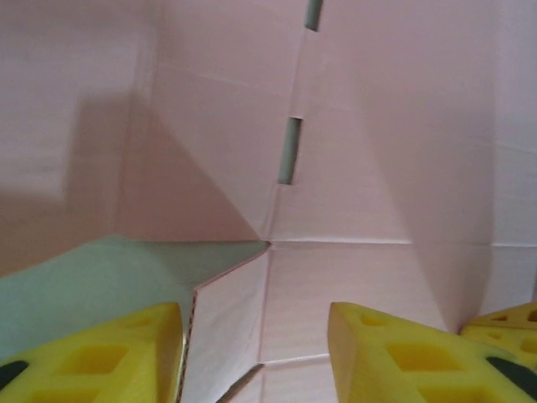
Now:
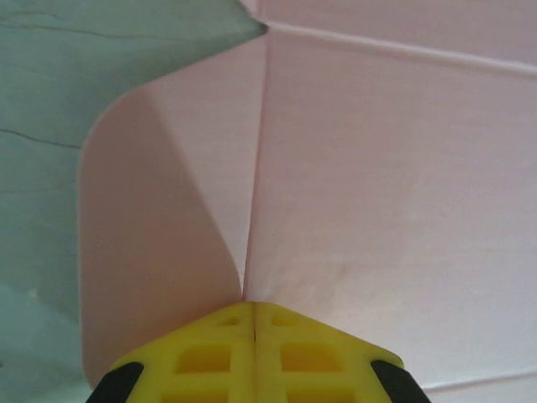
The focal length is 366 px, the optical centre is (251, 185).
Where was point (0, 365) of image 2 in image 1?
out of view
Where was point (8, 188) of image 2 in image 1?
out of view
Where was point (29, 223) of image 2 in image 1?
out of view
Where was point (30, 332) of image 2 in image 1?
out of view
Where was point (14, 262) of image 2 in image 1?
out of view
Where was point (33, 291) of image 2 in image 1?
out of view
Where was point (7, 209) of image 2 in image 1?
out of view
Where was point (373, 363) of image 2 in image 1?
on the gripper
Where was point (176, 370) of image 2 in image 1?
on the gripper
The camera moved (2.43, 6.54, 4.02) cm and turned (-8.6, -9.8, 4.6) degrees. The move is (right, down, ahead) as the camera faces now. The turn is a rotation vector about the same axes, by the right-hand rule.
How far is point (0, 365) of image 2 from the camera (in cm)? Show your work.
Match in image 1: out of view, so can't triangulate
Estimated depth ≈ 8.1 cm
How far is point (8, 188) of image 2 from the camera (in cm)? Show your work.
Match in image 1: out of view, so can't triangulate
Estimated depth ≈ 7.3 cm
